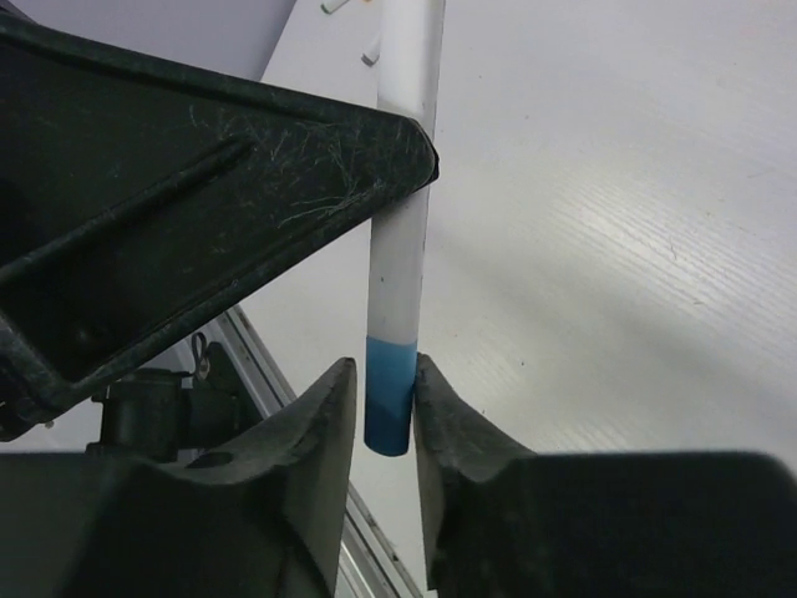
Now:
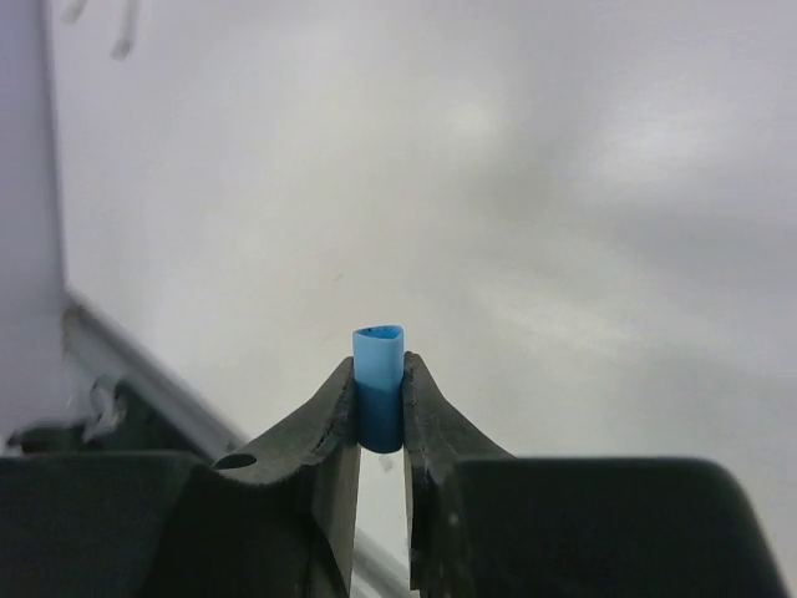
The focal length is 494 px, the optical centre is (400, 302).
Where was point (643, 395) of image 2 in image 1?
out of view
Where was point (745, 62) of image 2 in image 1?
out of view
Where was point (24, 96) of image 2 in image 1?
[226, 68]
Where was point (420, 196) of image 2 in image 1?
[632, 342]
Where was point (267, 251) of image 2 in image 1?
[427, 311]
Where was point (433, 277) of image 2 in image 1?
[615, 421]
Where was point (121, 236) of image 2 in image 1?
hidden
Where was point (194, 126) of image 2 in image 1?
hidden
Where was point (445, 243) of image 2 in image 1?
[642, 397]
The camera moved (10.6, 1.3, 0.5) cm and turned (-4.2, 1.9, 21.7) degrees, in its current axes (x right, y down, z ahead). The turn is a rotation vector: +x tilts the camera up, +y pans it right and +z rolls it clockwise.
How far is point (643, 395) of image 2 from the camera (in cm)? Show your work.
In image 1: out of view, so can't triangulate
Depth by eye: about 21.2 cm
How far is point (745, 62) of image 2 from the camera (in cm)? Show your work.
In image 1: out of view, so can't triangulate
Depth by eye: about 17.2 cm
